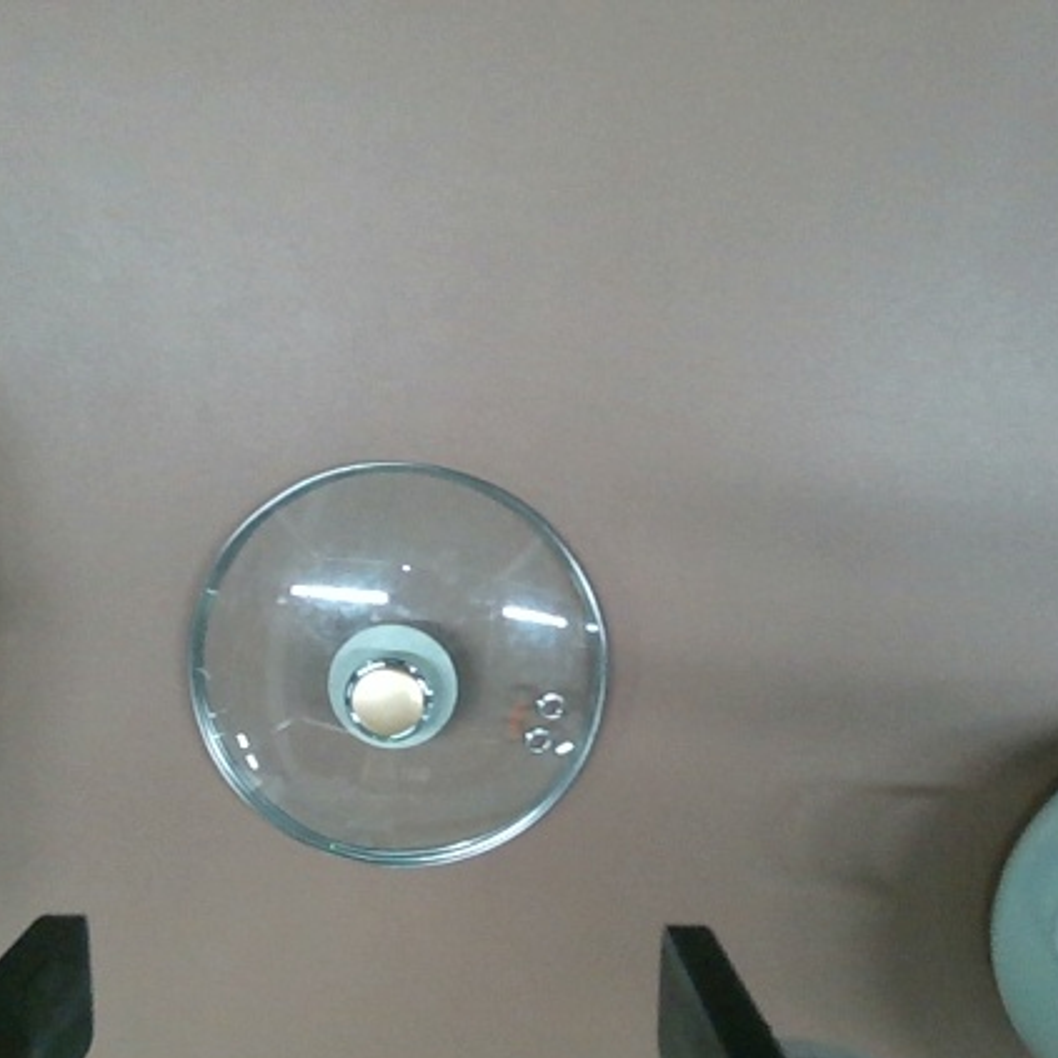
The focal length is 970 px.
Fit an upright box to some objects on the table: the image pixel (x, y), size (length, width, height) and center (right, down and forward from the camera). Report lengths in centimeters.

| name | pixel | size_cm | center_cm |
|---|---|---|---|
| clear glass lid | [398, 664] | [23.4, 23.4, 6.2] | [-7.6, 8.6, 52.5] |

